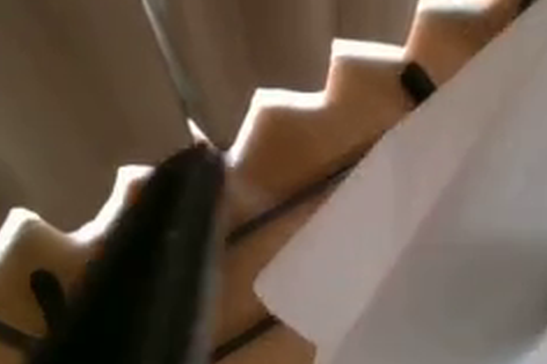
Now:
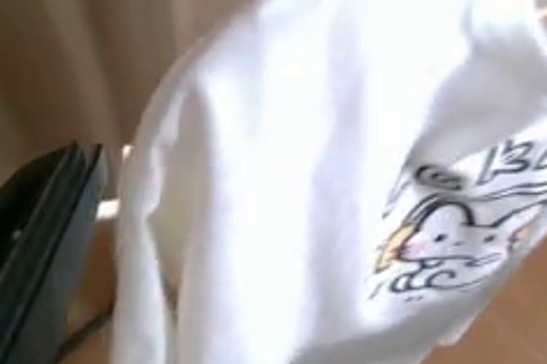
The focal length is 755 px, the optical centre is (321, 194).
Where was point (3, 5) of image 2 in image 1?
out of view
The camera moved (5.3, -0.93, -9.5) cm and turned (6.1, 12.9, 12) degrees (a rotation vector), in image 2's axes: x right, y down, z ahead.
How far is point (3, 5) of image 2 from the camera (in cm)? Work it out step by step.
In image 1: out of view, so can't triangulate
Estimated depth ~ 95.7 cm
